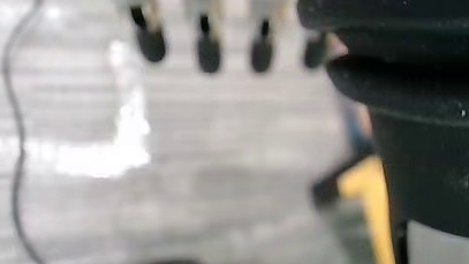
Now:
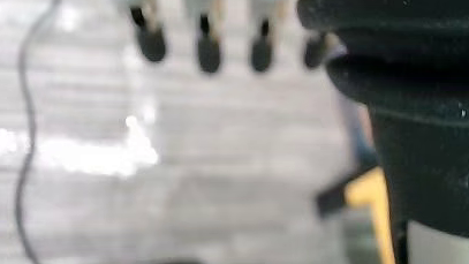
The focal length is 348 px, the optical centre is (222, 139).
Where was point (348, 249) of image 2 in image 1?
[345, 239]
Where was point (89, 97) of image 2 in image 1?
[76, 98]
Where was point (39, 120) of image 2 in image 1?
[27, 124]
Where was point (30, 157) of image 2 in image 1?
[21, 162]
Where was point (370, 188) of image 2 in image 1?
[366, 179]
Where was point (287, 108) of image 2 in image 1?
[280, 98]
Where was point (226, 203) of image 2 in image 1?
[220, 198]
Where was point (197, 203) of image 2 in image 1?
[190, 200]
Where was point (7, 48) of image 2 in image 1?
out of view
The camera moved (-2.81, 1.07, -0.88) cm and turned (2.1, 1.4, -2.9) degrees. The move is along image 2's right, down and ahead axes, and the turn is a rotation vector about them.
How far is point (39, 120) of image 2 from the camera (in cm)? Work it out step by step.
In image 1: (27, 124)
Lens distortion: small
Without the rotation = (27, 124) rotated by (-2.1, -1.4, 2.9) degrees = (17, 126)
Disparity in x = 17 - 39 = -22 px
Pixels from centre = 17 - 222 = -205 px
Depth = (focal length · move right - pixels from centre · move ahead) / disparity = (348 · (-2.81) - (-205) · (-0.88)) / (-22) = (-977.88 - 180.4) / (-22) = -1158.28 / (-22) = 52.6 cm
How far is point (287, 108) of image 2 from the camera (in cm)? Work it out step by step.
In image 1: (280, 98)
Lens distortion: small
Without the rotation = (280, 98) rotated by (-2.1, -1.4, 2.9) degrees = (273, 114)
Disparity in x = 273 - 287 = -14 px
Pixels from centre = 273 - 222 = 51 px
Depth = (focal length · move right - pixels from centre · move ahead) / disparity = (348 · (-2.81) - 51 · (-0.88)) / (-14) = (-977.88 - (-44.88)) / (-14) = -933 / (-14) = 66.6 cm
